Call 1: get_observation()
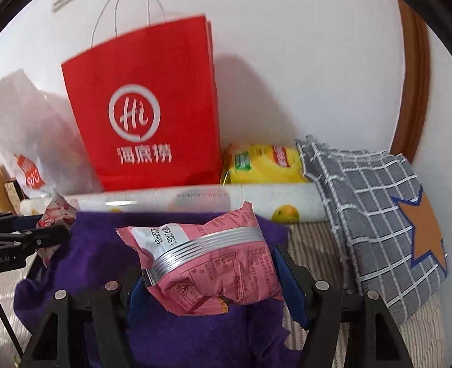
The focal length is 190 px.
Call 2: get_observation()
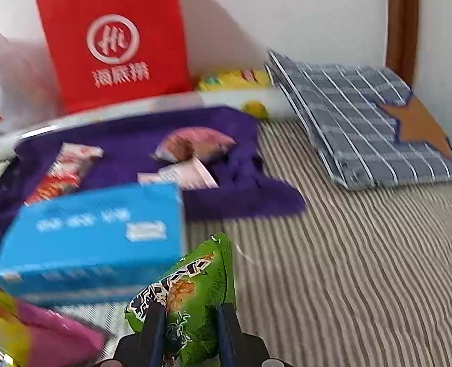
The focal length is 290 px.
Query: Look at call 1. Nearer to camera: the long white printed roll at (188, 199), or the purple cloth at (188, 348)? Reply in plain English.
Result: I'd say the purple cloth.
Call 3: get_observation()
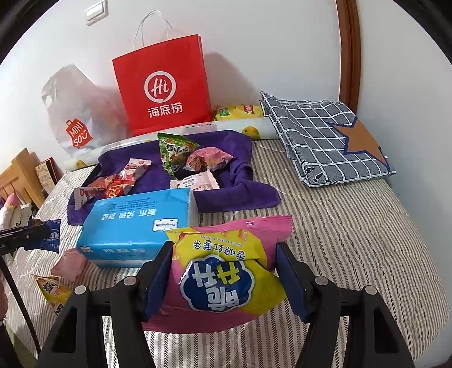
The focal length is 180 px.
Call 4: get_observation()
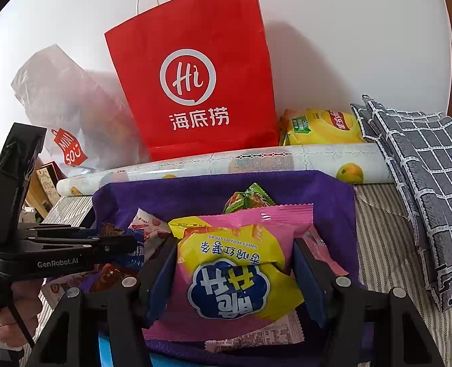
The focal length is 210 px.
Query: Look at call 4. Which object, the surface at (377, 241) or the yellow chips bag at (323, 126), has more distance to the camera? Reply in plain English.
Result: The yellow chips bag at (323, 126).
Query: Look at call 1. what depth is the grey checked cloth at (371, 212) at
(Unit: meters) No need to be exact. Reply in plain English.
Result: Estimated at 0.22 m.
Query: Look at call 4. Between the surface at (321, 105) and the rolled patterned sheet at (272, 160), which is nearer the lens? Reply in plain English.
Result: The rolled patterned sheet at (272, 160), I think.
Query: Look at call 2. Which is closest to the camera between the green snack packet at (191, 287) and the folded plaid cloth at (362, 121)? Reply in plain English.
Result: The green snack packet.
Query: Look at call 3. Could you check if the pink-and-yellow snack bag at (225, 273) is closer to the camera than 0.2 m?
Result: Yes
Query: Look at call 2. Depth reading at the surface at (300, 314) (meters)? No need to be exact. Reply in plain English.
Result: Roughly 0.20 m from the viewpoint.
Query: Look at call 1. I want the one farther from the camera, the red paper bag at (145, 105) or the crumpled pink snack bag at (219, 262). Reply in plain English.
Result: The red paper bag is further away.
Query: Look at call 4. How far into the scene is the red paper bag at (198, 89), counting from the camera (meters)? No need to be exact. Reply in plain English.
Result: Maybe 0.26 m.
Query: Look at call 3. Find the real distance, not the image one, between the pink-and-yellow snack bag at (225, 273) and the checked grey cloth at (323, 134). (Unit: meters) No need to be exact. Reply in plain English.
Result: Estimated: 0.40 m.
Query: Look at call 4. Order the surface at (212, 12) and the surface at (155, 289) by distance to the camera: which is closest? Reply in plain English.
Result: The surface at (155, 289), I think.
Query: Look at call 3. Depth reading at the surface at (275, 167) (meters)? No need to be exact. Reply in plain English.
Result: Approximately 0.34 m.
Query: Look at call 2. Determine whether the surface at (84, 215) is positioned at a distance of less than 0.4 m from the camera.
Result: Yes
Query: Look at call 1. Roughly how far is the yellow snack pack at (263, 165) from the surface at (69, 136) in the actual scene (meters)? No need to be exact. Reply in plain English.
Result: ~0.37 m
